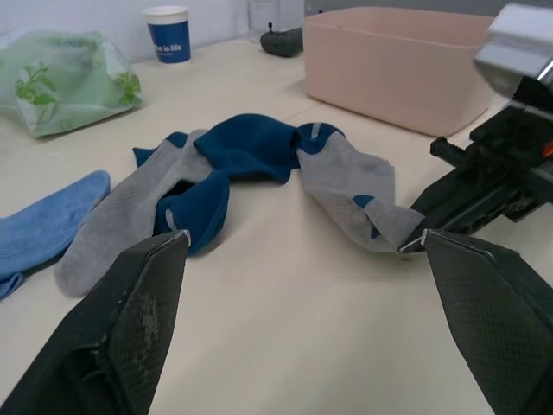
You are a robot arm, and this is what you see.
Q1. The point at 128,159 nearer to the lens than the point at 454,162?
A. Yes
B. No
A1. B

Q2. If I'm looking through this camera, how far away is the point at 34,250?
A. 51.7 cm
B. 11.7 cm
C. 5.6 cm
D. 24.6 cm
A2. D

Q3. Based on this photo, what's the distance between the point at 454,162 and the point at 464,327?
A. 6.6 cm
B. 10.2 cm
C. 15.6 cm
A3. C

